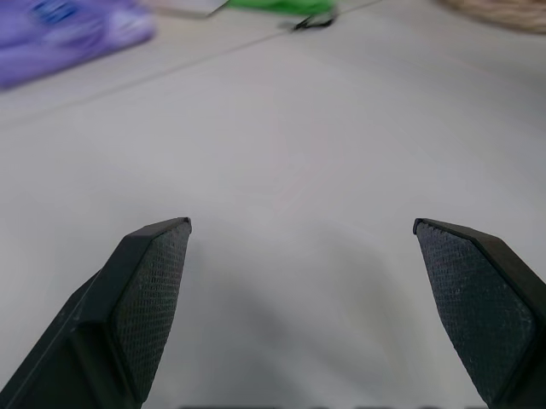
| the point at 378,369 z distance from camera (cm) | 10 |
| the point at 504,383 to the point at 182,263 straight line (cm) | 8 |
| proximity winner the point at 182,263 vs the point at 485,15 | point at 182,263 |
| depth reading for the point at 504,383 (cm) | 6 |
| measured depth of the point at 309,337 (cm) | 11 |
